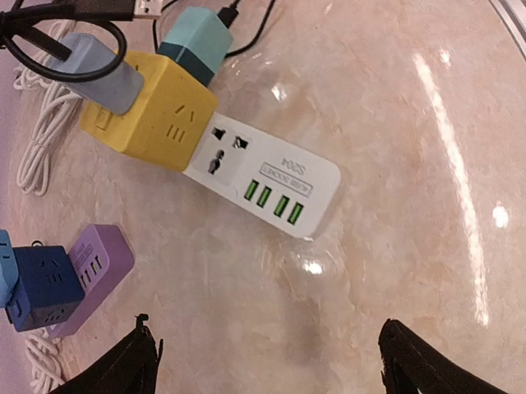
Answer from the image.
<question>Is the gripper going to be short of the grey-blue plug at x=94, y=61 even after moving 30 millimeters in the direction it points? Return a boolean.</question>
<answer>True</answer>
<question>Is the gripper going to be short of the purple adapter at x=89, y=275 even after moving 70 millimeters in the direction it points? Return a boolean.</question>
<answer>True</answer>
<question>For pointing straight at the grey-blue plug at x=94, y=61, is the needed shift up or down in the camera frame?</question>
<answer>up</answer>
<question>In order to align with the grey-blue plug at x=94, y=61, should the arm translate left or right?</question>
<answer>left</answer>
<question>Please say if the purple adapter at x=89, y=275 is on the left or right of the tool.</question>
<answer>left</answer>
